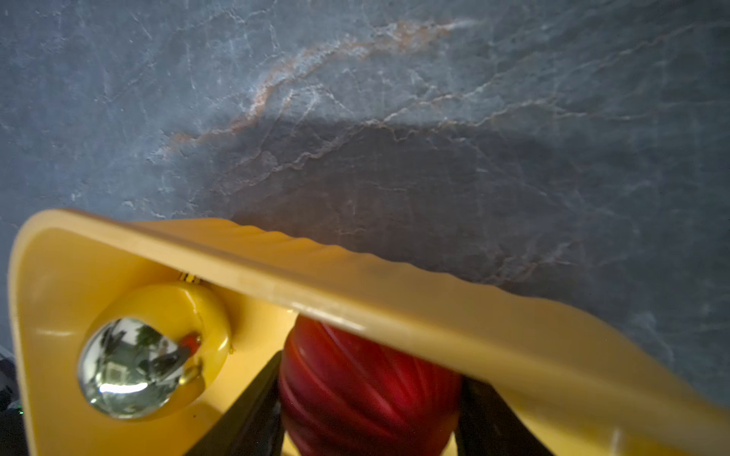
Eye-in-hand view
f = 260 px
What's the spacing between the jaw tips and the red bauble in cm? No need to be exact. approx 3 cm
